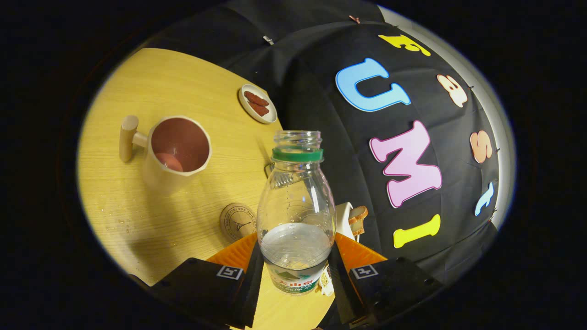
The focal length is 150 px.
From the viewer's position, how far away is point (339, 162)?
614 millimetres

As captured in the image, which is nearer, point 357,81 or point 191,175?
point 191,175

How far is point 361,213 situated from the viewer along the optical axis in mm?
333

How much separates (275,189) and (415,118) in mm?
702

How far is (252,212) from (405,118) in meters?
0.690

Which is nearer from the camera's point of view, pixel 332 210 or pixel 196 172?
pixel 332 210

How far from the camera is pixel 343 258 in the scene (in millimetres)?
81

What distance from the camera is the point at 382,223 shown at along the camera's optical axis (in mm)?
574

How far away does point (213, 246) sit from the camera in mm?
188

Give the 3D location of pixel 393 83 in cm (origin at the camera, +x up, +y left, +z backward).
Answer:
(46.4, -44.1, -46.4)

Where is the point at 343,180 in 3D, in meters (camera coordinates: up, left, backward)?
(-0.047, -0.195, -0.618)

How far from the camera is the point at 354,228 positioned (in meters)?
0.345

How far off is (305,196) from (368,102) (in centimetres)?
64.2

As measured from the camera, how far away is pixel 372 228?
59.4 cm

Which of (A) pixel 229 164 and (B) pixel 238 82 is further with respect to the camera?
(B) pixel 238 82

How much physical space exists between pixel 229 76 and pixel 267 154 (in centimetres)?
47.0

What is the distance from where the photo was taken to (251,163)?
39.9cm

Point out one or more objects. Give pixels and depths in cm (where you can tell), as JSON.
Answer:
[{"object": "round cork coaster", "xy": [236, 221], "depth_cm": 25.5}, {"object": "cream cup", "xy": [176, 153]}, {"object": "clear plastic bottle", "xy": [296, 215]}, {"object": "wooden table", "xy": [183, 91], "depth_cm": 24.8}, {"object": "small oval dish", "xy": [257, 103], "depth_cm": 54.0}]
